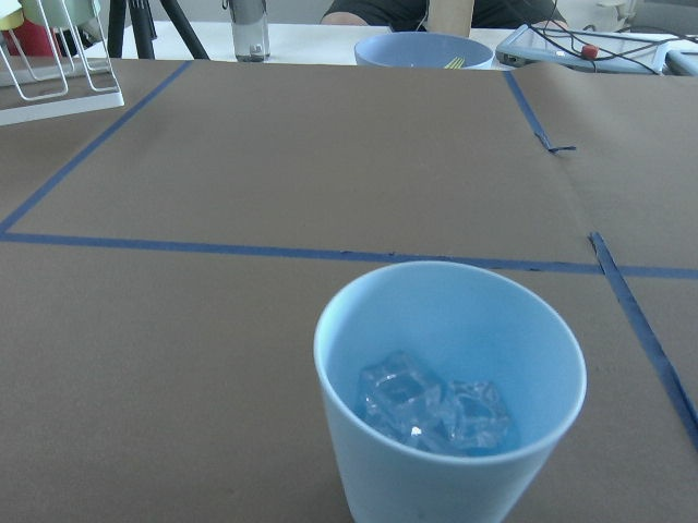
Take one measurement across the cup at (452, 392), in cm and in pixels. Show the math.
True span: about 7.6 cm
Endpoints: (322, 392), (584, 392)
Span in pixels = 584 - 322 = 262 px
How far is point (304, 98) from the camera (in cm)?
55.0
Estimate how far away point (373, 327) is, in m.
0.187
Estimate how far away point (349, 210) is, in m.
0.367
